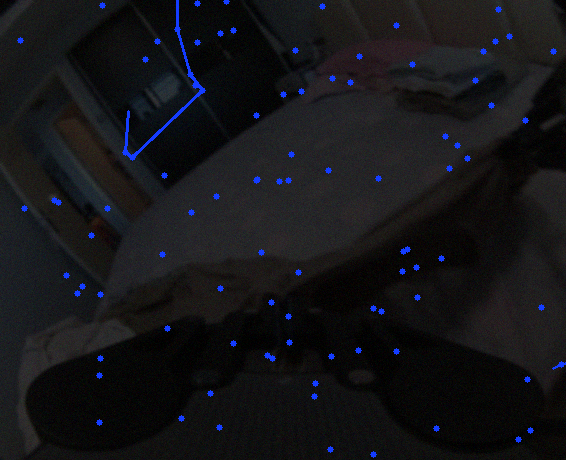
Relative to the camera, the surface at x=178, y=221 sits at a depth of 0.981 m.
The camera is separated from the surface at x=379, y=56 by 0.859 m.
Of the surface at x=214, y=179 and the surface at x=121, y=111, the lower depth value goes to the surface at x=214, y=179.
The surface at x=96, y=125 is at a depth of 1.716 m.
